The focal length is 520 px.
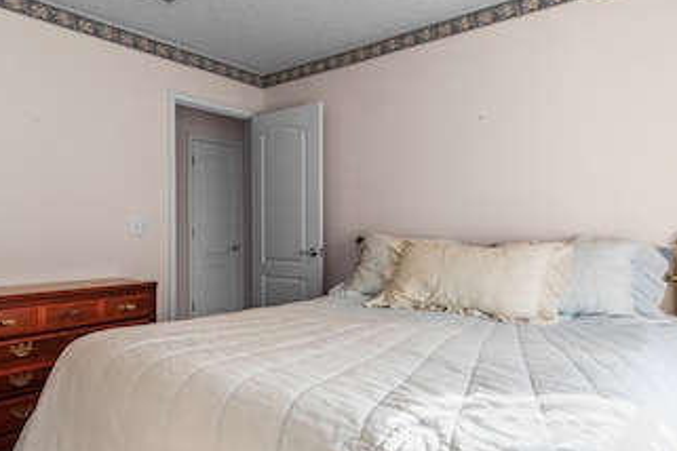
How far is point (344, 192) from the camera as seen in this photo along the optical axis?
3.85 meters

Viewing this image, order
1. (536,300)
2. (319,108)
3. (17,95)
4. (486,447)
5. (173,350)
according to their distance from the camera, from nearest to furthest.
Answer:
(486,447)
(173,350)
(536,300)
(17,95)
(319,108)

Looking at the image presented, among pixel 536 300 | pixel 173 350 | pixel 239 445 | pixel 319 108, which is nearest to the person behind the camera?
pixel 239 445

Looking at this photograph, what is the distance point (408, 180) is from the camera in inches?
139

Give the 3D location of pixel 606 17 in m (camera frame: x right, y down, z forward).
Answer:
(1.39, -1.08, 2.78)

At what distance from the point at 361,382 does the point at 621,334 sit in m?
1.20

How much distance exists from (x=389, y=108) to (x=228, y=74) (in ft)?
4.56

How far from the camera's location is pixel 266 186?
421 centimetres

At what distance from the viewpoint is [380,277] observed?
3046 mm

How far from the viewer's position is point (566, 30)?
2.91 m

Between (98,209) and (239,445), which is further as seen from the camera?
(98,209)

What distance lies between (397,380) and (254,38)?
2900mm

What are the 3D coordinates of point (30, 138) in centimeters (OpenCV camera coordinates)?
(-179, -50, 301)

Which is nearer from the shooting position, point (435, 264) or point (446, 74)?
point (435, 264)

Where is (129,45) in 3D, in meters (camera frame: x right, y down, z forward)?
(-1.40, -1.20, 3.49)

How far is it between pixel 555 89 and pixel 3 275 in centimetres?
324

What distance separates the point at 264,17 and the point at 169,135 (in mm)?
1089

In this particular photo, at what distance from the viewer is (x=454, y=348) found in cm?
175

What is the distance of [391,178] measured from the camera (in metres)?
3.62

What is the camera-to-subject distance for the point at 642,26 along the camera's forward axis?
2679 mm

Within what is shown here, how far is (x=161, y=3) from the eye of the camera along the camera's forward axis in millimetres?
3067

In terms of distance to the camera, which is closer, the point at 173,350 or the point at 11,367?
the point at 173,350

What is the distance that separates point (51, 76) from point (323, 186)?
1897 mm
